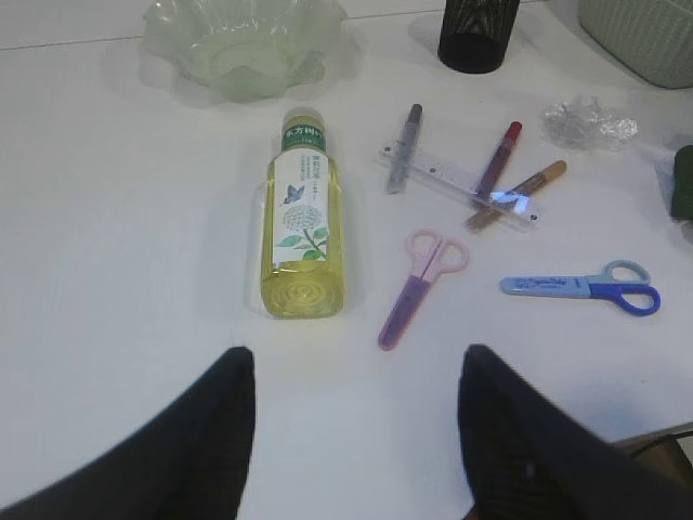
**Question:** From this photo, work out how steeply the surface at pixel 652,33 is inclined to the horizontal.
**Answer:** ~80°

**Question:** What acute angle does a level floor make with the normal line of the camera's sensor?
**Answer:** ~52°

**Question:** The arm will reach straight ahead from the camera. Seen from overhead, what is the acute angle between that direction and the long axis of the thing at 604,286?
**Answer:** ~88°

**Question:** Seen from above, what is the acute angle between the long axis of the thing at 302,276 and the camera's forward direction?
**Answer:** ~4°

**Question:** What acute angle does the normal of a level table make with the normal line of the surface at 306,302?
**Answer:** ~86°

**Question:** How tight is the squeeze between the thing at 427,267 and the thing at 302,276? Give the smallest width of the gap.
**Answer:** ~33mm

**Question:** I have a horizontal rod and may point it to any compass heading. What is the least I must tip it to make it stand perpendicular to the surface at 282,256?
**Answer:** ~76°

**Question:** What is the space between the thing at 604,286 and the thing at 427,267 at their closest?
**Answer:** ~32mm

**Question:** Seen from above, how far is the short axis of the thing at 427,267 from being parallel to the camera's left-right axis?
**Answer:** ~20°

